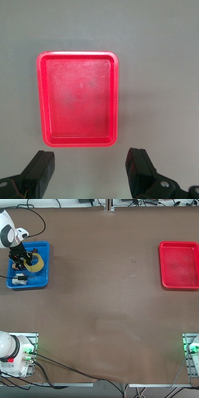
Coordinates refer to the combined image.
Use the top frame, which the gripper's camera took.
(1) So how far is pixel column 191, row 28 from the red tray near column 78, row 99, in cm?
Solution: 45.4 cm
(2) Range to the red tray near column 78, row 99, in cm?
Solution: 58.6 cm
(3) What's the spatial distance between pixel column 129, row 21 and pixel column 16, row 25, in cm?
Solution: 36.9 cm
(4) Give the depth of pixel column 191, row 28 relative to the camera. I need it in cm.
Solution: 53.9 cm
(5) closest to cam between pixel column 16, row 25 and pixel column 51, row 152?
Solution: pixel column 51, row 152
